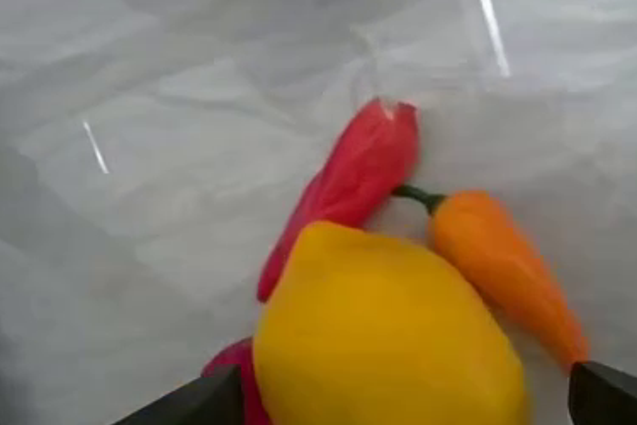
> After rotating the image 180 degrees, would the fruit at pixel (388, 383) be shown higher than the red chili at pixel (347, 186)?
Yes.
> Shifting the red chili at pixel (347, 186) which way, left or right in the camera view, would widen the horizontal gap between it and the orange chili at pixel (512, 277)?
Left.
> Which side of the fruit at pixel (388, 383) would I tap, left or right as seen in the image, to move it farther from the orange chili at pixel (512, 277)?
Right.
> Suppose the image is a map with north at the top. Is the orange chili at pixel (512, 277) north of the red chili at pixel (347, 186)?
No.
